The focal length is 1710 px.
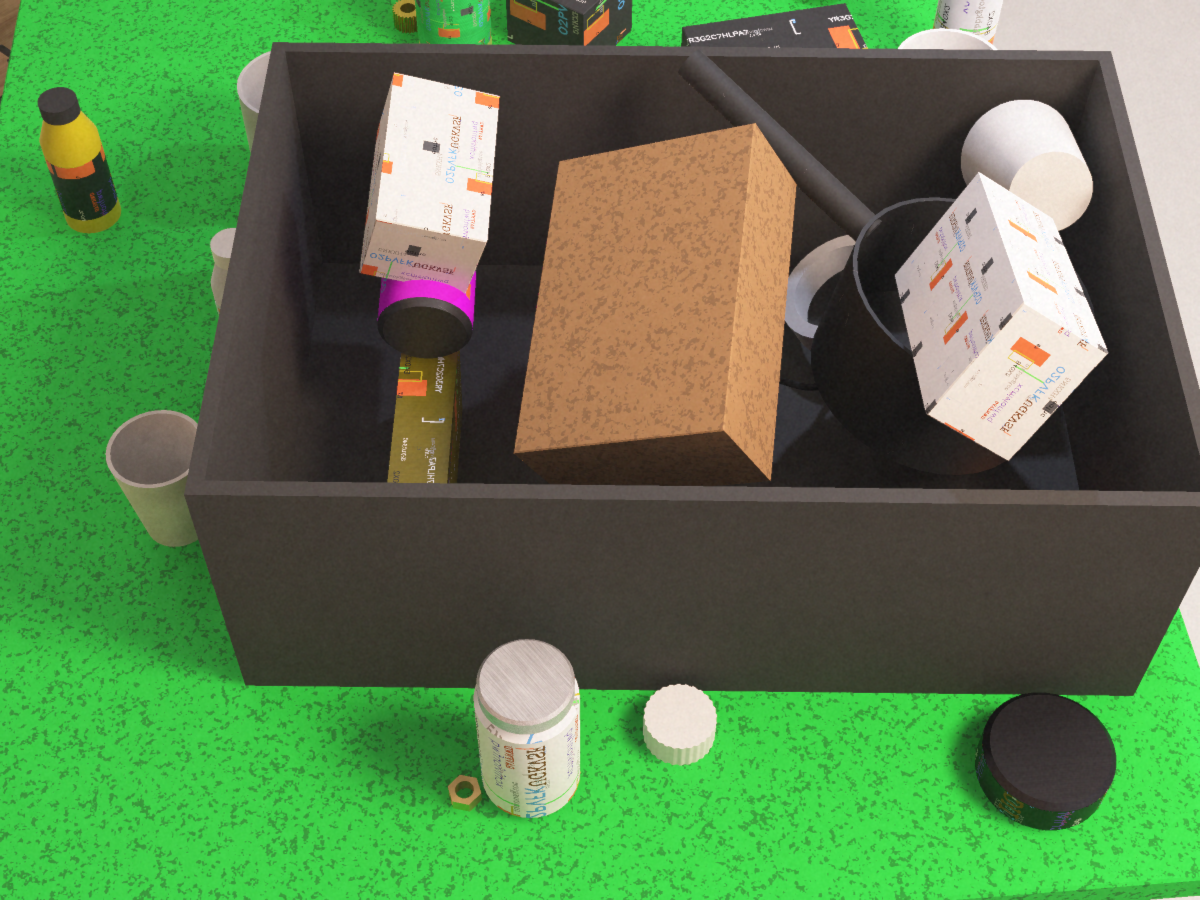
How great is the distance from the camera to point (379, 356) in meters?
1.329

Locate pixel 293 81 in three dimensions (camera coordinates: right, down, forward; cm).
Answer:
(-22.2, -26.7, 123.9)

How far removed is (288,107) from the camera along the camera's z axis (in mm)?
1232

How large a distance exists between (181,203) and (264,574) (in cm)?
50.3

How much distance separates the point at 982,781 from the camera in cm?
110.2

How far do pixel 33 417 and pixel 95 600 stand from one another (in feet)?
0.591

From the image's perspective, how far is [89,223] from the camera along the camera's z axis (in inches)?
55.27

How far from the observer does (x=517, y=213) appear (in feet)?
4.404

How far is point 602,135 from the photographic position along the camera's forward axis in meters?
1.277

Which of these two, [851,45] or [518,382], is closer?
[518,382]

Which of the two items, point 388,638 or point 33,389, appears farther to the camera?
point 33,389

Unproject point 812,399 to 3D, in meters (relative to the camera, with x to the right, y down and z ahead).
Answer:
(0.162, -0.039, 1.305)

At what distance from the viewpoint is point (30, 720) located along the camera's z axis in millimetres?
1138

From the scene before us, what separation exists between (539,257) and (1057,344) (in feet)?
1.720

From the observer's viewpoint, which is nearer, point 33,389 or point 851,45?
point 33,389

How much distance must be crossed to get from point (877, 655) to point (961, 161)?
38.0 centimetres

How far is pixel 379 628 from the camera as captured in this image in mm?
1094
